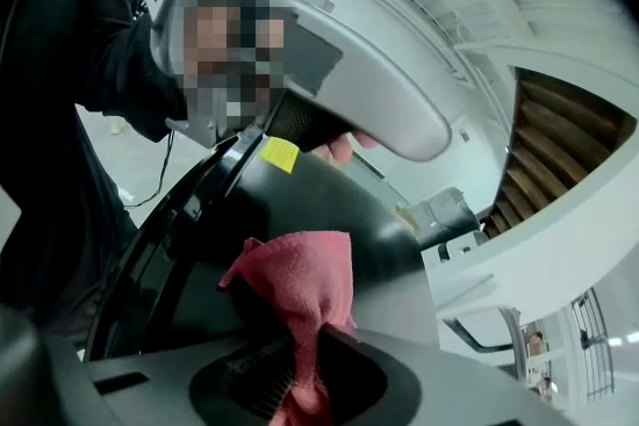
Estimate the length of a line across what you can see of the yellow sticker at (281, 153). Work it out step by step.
Real span ≈ 4.4 cm
Opposite edges: (264, 144), (294, 160)
Span in pixels = √((294 - 264)² + (160 - 144)²) = 34 px
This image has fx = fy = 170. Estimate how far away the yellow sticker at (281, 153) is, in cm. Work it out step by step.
Distance = focal length · real span / span in pixels = 170 · 4.4 / 34 = 22.0 cm
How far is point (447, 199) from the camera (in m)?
1.750
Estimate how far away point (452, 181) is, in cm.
293.2
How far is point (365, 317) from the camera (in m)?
0.168
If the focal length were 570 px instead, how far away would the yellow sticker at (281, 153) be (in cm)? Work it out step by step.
Distance = focal length · real span / span in pixels = 570 · 4.4 / 34 = 73.8 cm
